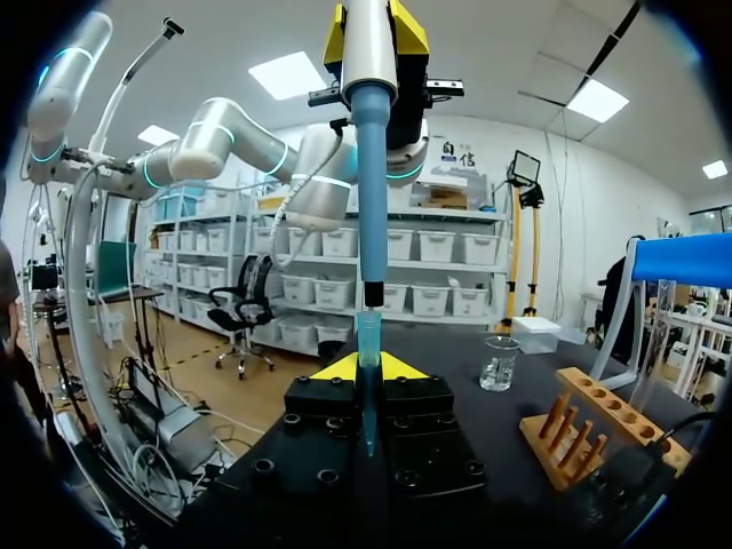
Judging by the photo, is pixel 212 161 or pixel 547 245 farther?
pixel 547 245

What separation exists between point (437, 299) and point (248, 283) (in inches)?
61.43

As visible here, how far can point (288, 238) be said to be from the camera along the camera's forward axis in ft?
6.88

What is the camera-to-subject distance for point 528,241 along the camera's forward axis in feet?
6.77

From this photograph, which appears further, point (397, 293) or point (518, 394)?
point (397, 293)

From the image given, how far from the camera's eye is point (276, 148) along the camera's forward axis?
1.764 ft

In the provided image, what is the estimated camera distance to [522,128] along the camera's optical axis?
2054 millimetres

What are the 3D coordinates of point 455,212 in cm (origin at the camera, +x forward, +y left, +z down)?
(174.5, -65.3, -42.4)

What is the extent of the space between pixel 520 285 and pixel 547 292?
359 mm

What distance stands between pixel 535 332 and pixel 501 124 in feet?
8.76

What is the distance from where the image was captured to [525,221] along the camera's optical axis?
81.61 inches

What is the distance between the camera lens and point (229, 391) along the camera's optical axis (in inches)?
51.12

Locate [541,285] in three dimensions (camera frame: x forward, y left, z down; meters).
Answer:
(2.042, -1.768, 0.188)

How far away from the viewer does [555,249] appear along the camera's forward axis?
2007 millimetres

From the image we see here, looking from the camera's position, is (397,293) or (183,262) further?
(183,262)

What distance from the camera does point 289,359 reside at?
202.0 centimetres

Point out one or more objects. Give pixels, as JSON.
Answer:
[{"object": "pipette", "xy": [368, 172]}, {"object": "glass beaker", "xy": [500, 364]}]

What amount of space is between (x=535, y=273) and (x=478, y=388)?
1846mm
